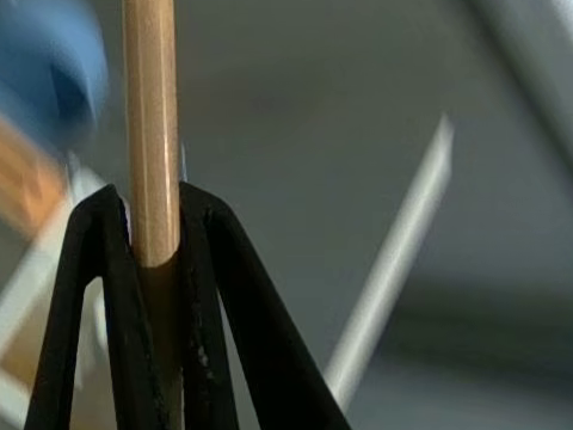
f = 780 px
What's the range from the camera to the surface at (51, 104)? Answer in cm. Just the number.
54.7
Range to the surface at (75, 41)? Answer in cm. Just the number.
52.4
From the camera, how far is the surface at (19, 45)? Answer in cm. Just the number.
52.1
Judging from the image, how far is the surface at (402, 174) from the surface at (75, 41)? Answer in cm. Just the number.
23.3
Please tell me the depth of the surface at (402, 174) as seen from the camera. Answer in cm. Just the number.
49.9
